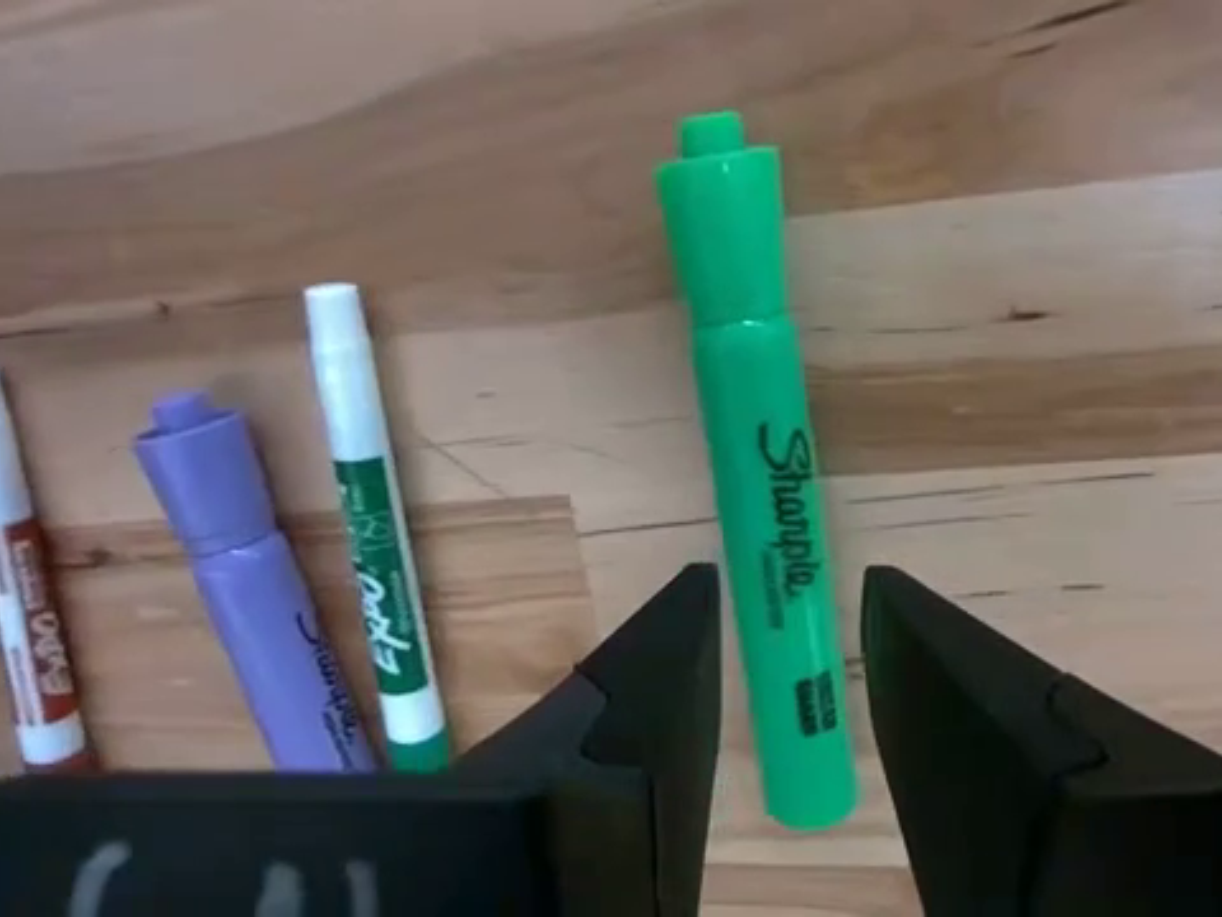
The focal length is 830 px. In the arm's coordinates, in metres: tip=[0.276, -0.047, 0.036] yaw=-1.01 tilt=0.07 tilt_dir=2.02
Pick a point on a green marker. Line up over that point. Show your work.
Green marker: pixel (762, 485)
Where the gripper would land: (803, 544)
Gap right in the image ≈ -0.007 m
Gap up in the image ≈ 0.009 m
Image right, in the arm's axes = (cos(yaw), sin(yaw)) = (cos(-1.01), sin(-1.01)) = (0.532, -0.847)
Image up, in the arm's axes = (-sin(yaw), cos(yaw)) = (0.847, 0.532)
Move = gap right × image right + gap up × image up = -0.007 × (0.532, -0.847) + 0.009 × (0.847, 0.532) = (0.004, 0.011) m
Target = tip + move = (0.276, -0.047) + (0.004, 0.011) = (0.280, -0.036) m
Distance to move = √(0.004² + 0.011²) = 0.012 m
Lined up already (within 0.02 m)? 0.012 < 0.02, so yes
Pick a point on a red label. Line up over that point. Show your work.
Red label: pixel (11, 599)
Where the gripper would land: (803, 544)
Gap right in the image ≈ -0.164 m
Gap up in the image ≈ -0.028 m
Image right, in the arm's axes = (cos(yaw), sin(yaw)) = (cos(-1.01), sin(-1.01)) = (0.532, -0.847)
Image up, in the arm's axes = (-sin(yaw), cos(yaw)) = (0.847, 0.532)
Move = gap right × image right + gap up × image up = -0.164 × (0.532, -0.847) + (-0.028) × (0.847, 0.532) = (-0.111, 0.124) m
Target = tip + move = (0.276, -0.047) + (-0.111, 0.124) = (0.165, 0.077) m
Distance to move = √((-0.111)² + 0.124²) = 0.166 m
Lined up already (within 0.02 m)? 0.166 ≥ 0.02, so no
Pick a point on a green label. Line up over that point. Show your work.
Green label: pixel (370, 546)
Where the gripper would land: (803, 544)
Gap right in the image ≈ -0.079 m
Gap up in the image ≈ -0.009 m
Image right, in the arm's axes = (cos(yaw), sin(yaw)) = (cos(-1.01), sin(-1.01)) = (0.532, -0.847)
Image up, in the arm's axes = (-sin(yaw), cos(yaw)) = (0.847, 0.532)
Move = gap right × image right + gap up × image up = -0.079 × (0.532, -0.847) + (-0.009) × (0.847, 0.532) = (-0.050, 0.062) m
Target = tip + move = (0.276, -0.047) + (-0.050, 0.062) = (0.226, 0.015) m
Distance to move = √((-0.050)² + 0.062²) = 0.080 m
Lined up already (within 0.02 m)? 0.080 ≥ 0.02, so no
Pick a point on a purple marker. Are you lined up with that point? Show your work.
Purple marker: pixel (253, 587)
Where the gripper would land: (803, 544)
Gap right in the image ≈ -0.101 m
Gap up in the image ≈ -0.017 m
Image right, in the arm's axes = (cos(yaw), sin(yaw)) = (cos(-1.01), sin(-1.01)) = (0.532, -0.847)
Image up, in the arm's axes = (-sin(yaw), cos(yaw)) = (0.847, 0.532)
Move = gap right × image right + gap up × image up = -0.101 × (0.532, -0.847) + (-0.017) × (0.847, 0.532) = (-0.068, 0.077) m
Target = tip + move = (0.276, -0.047) + (-0.068, 0.077) = (0.208, 0.030) m
Distance to move = √((-0.068)² + 0.077²) = 0.103 m
Lined up (within 0.02 m)? 0.103 ≥ 0.02, so no
